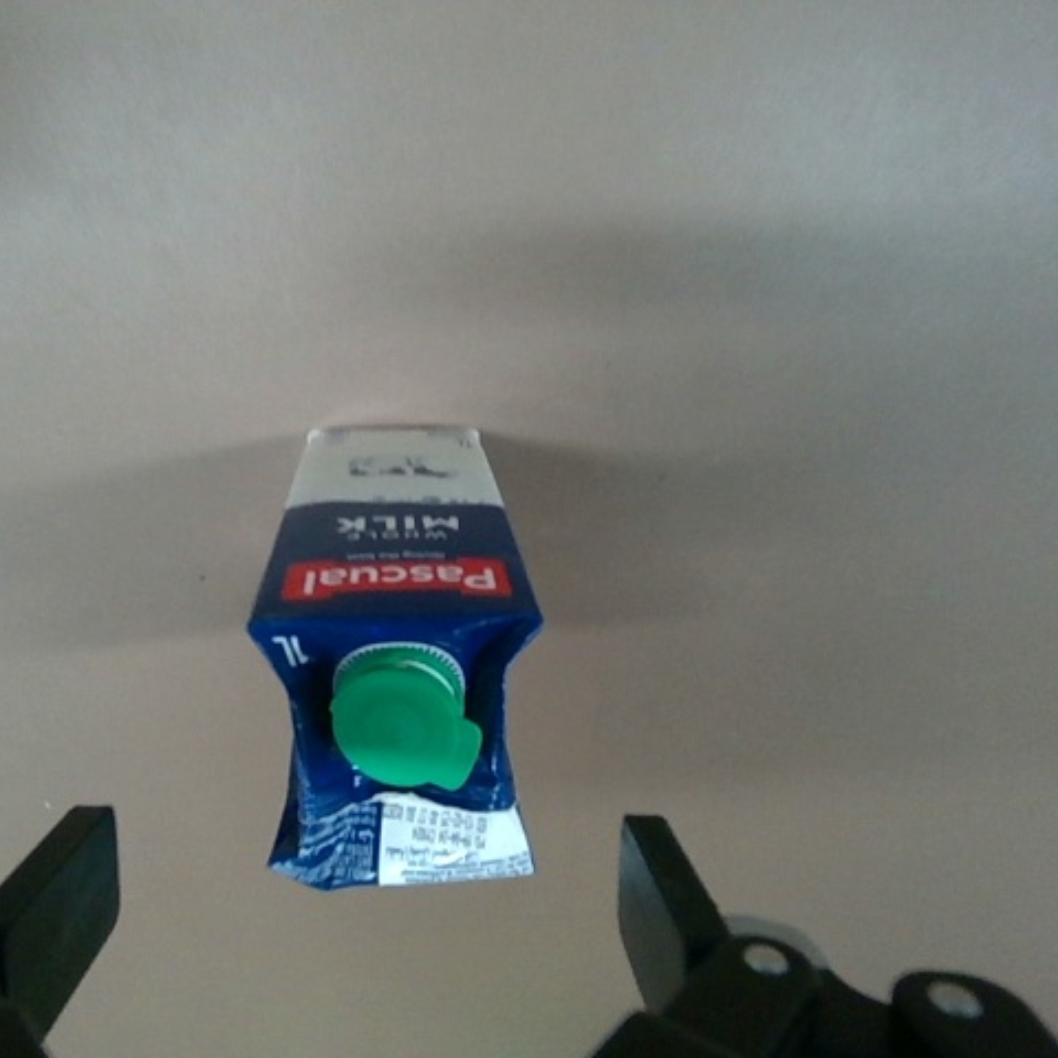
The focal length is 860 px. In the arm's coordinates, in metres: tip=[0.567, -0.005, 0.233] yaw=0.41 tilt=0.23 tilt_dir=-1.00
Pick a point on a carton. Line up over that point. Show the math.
Carton: pixel (397, 684)
Going straight down, the gripper lands at: (372, 763)
Gap right in the image ~ 0.006 m
Gap up in the image ~ 0.020 m
Image right, in the arm's axes = (cos(yaw), sin(yaw)) = (cos(0.41), sin(0.41)) = (0.917, 0.399)
Image up, in the arm's axes = (-sin(yaw), cos(yaw)) = (-0.399, 0.917)
Move = gap right * image right + gap up * image up = 0.006 * (0.917, 0.399) + 0.020 * (-0.399, 0.917) = (-0.002, 0.021) m
Target = tip + move = (0.567, -0.005) + (-0.002, 0.021) = (0.565, 0.016) m
Distance to move = sqrt((-0.002)**2 + 0.021**2) = 0.021 m
Lined up before the move (within 0.02 m)? 0.021 >= 0.02, so no
